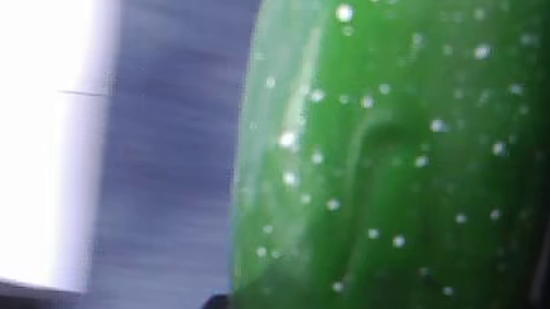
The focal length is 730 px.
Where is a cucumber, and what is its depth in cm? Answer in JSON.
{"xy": [417, 39], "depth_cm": 7.9}
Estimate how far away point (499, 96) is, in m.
0.082
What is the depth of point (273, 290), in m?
0.091
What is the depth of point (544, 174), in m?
0.087
